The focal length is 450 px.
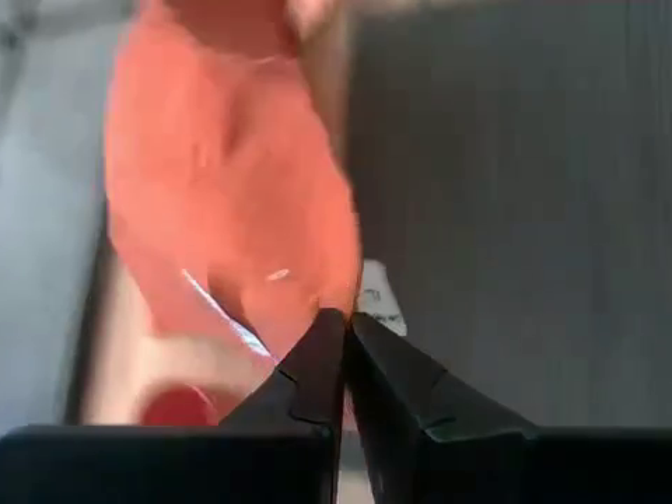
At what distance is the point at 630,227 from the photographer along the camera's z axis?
390 mm

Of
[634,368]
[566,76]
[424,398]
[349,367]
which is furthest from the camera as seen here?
[566,76]

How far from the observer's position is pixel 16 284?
0.584 metres

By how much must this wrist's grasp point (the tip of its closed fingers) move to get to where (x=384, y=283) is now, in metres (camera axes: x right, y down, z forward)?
(0.043, 0.009, 0.320)

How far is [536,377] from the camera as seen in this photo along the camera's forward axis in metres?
0.381

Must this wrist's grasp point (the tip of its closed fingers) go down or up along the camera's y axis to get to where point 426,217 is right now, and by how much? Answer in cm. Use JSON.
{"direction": "up", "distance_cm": 5.2}

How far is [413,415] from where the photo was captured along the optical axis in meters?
0.062

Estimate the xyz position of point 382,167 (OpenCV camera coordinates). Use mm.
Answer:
(46, -85, 459)

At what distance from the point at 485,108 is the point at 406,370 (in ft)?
1.388

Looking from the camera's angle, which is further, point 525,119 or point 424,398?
point 525,119

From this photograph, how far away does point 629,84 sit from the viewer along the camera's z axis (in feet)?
1.368

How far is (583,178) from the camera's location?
16.07 inches

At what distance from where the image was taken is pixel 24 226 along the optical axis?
60.7 centimetres

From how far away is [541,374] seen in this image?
38.0 centimetres

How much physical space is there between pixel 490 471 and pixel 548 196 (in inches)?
16.22

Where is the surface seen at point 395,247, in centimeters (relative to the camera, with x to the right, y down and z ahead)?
(5.5, -0.5, 43.6)

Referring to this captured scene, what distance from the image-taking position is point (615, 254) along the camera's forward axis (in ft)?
1.273

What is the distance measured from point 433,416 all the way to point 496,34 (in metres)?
0.488

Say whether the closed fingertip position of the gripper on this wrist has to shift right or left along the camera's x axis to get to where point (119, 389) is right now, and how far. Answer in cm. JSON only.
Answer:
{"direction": "left", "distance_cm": 24.0}

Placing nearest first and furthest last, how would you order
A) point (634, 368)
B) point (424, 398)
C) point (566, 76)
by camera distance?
point (424, 398) → point (634, 368) → point (566, 76)

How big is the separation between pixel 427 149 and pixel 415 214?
0.223ft

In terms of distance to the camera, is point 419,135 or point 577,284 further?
point 419,135

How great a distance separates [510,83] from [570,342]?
24.5cm

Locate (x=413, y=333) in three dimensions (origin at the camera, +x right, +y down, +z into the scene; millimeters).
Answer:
(69, 74, 413)

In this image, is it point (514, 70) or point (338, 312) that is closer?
point (338, 312)

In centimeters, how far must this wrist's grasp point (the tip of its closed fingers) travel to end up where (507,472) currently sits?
7.1

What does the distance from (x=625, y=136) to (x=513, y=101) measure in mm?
98
